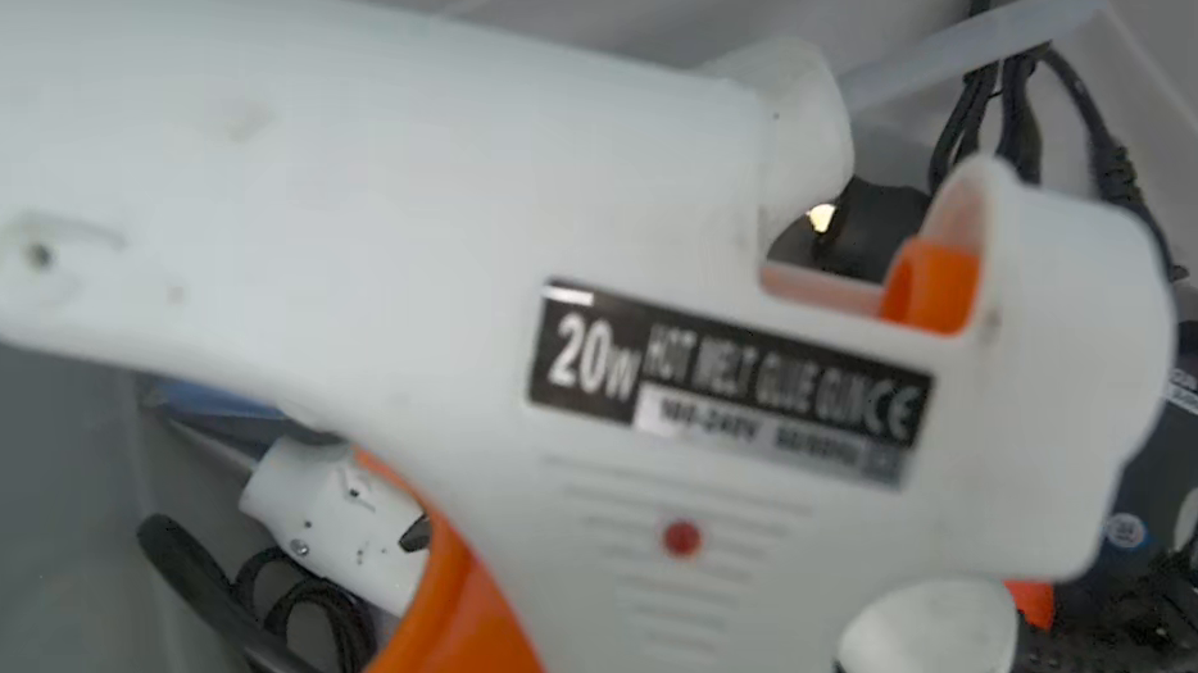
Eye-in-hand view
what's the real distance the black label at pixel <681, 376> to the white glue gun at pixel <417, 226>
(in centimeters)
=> 2.1 cm
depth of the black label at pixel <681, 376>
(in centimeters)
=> 6.4 cm
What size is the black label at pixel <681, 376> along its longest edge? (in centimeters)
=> 2.9 cm
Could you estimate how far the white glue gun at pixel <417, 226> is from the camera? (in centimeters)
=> 6.2 cm
